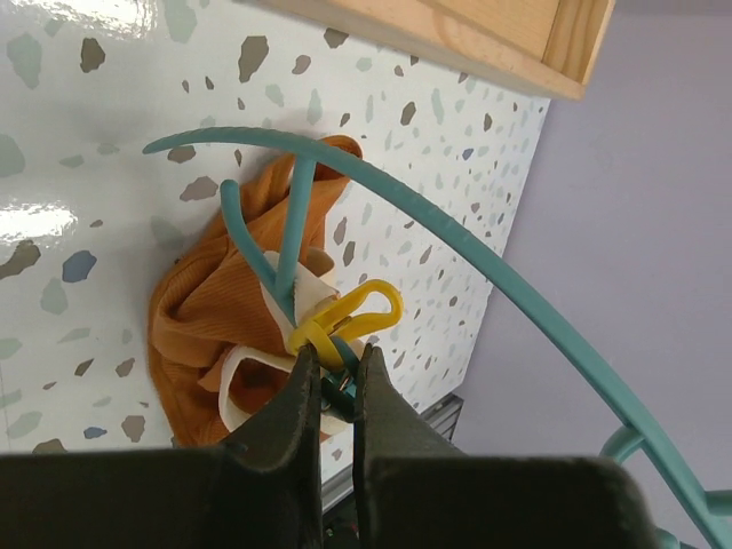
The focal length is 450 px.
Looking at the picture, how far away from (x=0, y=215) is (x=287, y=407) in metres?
0.154

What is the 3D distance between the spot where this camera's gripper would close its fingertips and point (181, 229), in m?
0.130

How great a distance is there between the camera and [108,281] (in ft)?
0.683

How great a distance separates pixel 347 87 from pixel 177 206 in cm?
12.9

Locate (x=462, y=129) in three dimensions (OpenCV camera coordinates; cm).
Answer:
(8.0, -13.3, 40.0)

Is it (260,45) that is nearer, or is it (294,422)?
(294,422)

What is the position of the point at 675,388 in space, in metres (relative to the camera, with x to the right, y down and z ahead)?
(0.343, 0.125, 0.501)

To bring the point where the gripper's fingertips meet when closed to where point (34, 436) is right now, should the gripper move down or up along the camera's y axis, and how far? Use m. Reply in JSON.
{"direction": "down", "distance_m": 0.051}

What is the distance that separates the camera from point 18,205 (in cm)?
17.1

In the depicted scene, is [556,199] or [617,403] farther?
[556,199]

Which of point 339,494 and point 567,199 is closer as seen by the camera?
point 339,494

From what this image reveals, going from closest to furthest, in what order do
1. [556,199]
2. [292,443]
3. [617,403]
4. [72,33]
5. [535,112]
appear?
[292,443]
[617,403]
[72,33]
[535,112]
[556,199]

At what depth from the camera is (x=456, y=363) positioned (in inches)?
24.45

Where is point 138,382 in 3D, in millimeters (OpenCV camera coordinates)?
(-128, 57, 242)

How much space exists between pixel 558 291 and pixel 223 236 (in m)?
0.458

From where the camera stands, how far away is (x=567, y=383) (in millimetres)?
579

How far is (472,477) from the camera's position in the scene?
0.106ft

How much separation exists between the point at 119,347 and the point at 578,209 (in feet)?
1.654

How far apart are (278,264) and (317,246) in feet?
0.440

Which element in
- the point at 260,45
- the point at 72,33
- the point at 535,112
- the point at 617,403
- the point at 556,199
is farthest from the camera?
the point at 556,199

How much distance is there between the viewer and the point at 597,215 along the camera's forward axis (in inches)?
20.65

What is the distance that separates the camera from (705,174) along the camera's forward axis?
453 millimetres

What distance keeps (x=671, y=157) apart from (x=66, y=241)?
21.29 inches

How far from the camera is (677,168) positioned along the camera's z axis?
0.467 m

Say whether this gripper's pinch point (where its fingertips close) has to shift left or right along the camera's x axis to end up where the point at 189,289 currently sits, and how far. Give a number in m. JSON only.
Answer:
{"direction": "left", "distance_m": 0.087}

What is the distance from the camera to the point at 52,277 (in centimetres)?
18.9

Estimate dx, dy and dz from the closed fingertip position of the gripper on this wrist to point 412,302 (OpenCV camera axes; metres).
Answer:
(0.048, 0.000, 0.302)
